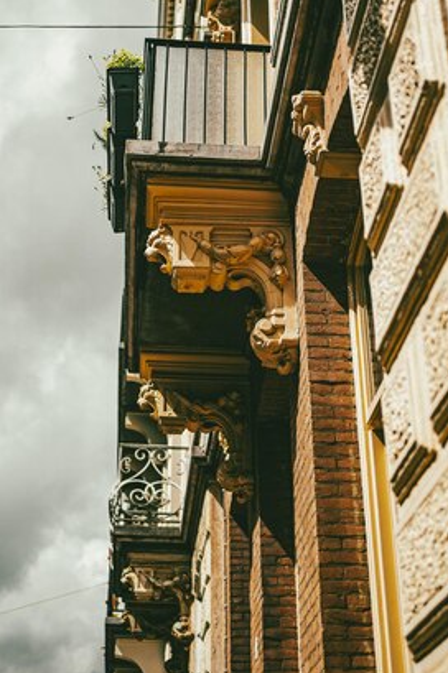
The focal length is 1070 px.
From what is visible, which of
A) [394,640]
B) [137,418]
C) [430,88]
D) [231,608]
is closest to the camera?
[430,88]

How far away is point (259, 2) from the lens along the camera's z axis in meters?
9.91

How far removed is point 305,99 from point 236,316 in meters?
2.75

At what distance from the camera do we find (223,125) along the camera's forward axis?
7.48 metres

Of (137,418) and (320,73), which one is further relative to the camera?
(137,418)

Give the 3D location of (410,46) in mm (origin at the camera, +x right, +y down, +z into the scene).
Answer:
(564, -873, 3172)

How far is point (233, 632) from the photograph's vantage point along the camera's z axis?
29.2 feet

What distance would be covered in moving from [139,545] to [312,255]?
9.28 metres

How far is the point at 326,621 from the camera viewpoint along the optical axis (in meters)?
5.50

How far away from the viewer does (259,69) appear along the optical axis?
25.4 ft

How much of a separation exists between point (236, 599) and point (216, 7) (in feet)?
18.7

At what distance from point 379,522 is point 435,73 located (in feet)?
9.97

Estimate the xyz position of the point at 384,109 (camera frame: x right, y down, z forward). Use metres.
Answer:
(0.53, -0.76, 3.51)

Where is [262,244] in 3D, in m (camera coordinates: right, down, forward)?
(0.25, -0.61, 7.00)

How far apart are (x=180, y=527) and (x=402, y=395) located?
39.1 feet

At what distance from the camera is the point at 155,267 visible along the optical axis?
25.1 feet

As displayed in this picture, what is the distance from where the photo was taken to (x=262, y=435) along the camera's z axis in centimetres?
821

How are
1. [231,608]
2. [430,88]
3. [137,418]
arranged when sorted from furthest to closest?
[137,418] → [231,608] → [430,88]

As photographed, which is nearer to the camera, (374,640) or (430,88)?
(430,88)

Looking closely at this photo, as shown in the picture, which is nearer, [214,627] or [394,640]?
[394,640]

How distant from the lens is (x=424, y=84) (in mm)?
2938

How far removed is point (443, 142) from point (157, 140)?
4646 millimetres

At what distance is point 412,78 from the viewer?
3120 mm
